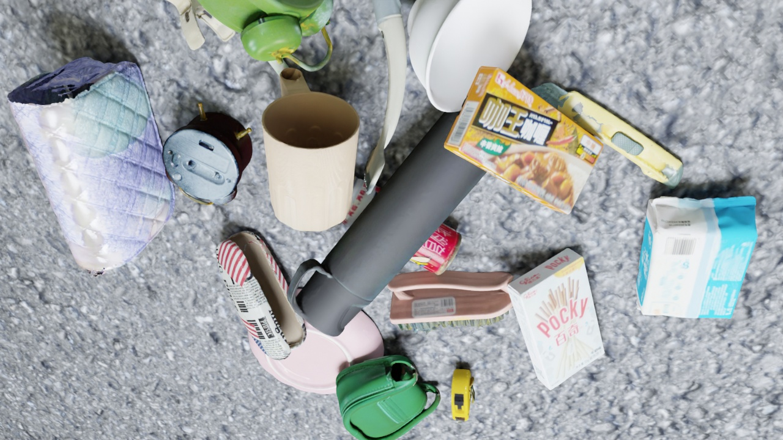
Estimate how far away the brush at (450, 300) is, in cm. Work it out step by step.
Edge pixels: (391, 302), (510, 298)
True span parallel to the image plane ≈ 13.8 cm
Apparent span = √((510 - 391)² + (302 - 298)²) = 119 px
Focal length ≈ 560 px
Depth = focal length × true span / apparent span = 560 × 13.8 / 119 = 64.9 cm
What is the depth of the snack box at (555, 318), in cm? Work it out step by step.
Edge pixels: (541, 264), (579, 371)
True span parallel to the image plane ≈ 12.9 cm
Apparent span = √((579 - 541)² + (371 - 264)²) = 114 px
Depth = focal length × true span / apparent span = 560 × 12.9 / 114 = 63.4 cm
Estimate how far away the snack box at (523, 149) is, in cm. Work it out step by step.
Edge pixels: (464, 102), (589, 174)
True span parallel to the image plane ≈ 12.8 cm
Apparent span = √((589 - 464)² + (174 - 102)²) = 144 px
Depth = focal length × true span / apparent span = 560 × 12.8 / 144 = 49.8 cm
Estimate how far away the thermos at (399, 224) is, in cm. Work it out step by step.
Edge pixels: (456, 156), (303, 317)
True span parallel to the image plane ≈ 21.2 cm
Apparent span = √((456 - 303)² + (317 - 156)²) = 222 px
Depth = focal length × true span / apparent span = 560 × 21.2 / 222 = 53.5 cm
